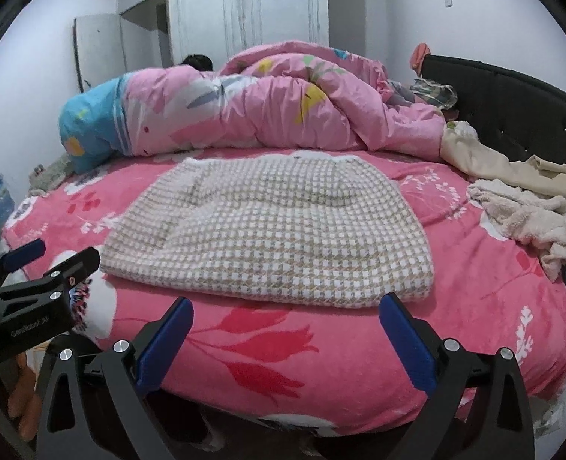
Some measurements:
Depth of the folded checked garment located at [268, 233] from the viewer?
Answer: Roughly 27.2 cm
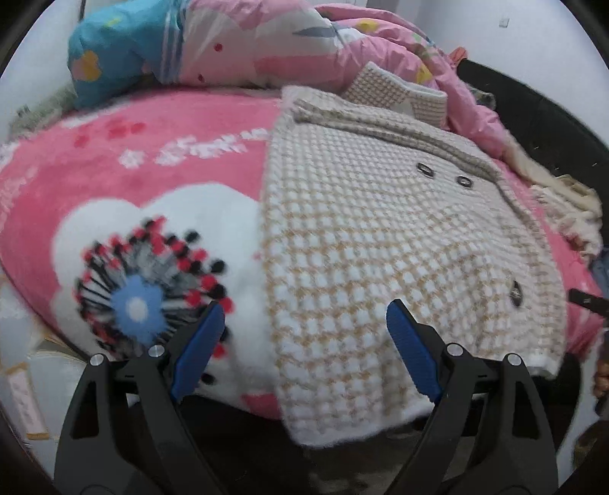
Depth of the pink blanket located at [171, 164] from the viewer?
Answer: Roughly 20.0 cm
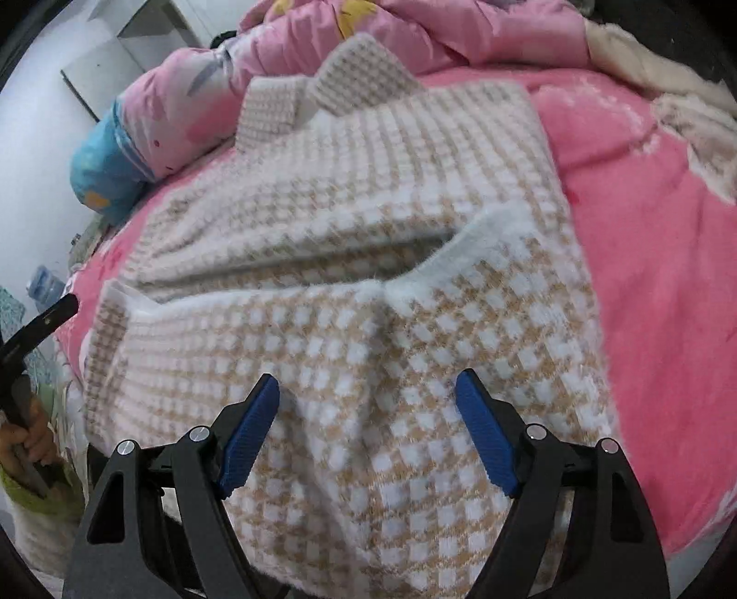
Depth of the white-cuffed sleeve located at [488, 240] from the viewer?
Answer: Roughly 10.4 cm
